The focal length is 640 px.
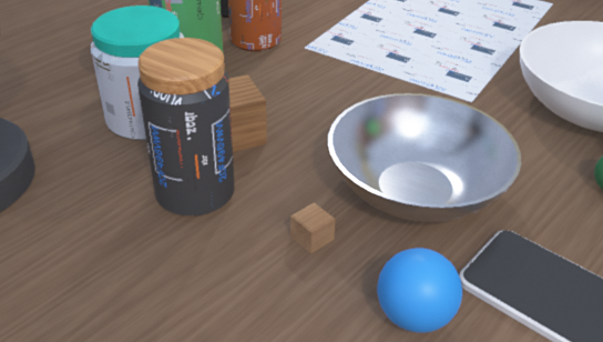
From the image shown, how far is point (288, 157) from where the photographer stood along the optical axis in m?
0.600

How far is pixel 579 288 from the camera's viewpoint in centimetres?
47.2

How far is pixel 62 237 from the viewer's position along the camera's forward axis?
51.1cm

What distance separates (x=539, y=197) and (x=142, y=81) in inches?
13.76

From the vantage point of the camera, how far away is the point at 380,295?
1.420ft

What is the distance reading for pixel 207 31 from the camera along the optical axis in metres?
0.657

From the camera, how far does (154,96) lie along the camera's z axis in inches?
18.15

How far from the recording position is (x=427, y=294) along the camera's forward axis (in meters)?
0.412

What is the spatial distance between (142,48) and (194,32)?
0.347ft

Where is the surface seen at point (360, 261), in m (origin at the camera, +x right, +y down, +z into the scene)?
(0.046, 0.070, 0.498)

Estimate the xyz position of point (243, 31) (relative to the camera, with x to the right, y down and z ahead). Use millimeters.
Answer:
(-67, -161, 738)

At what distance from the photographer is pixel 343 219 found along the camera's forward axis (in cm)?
53.5

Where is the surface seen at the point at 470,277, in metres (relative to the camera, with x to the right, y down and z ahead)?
(0.125, 0.079, 0.478)

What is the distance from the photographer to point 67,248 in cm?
50.1
